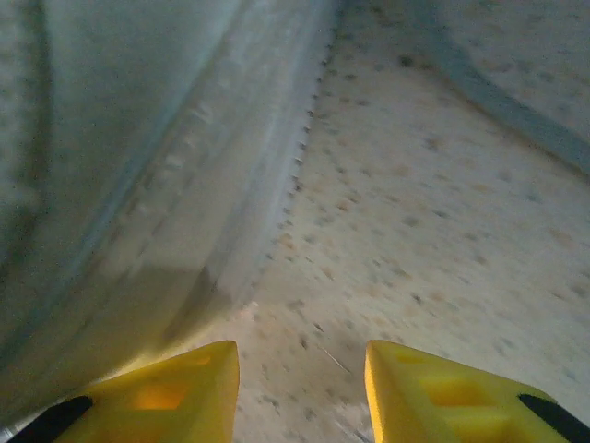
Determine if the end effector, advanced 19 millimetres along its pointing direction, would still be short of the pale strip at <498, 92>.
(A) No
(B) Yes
(B)
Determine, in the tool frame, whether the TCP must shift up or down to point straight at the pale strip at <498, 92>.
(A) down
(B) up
(B)
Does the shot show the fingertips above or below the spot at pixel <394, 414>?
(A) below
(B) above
(B)
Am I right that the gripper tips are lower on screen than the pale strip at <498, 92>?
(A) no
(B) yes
(B)
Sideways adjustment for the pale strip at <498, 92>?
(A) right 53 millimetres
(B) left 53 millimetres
(A)
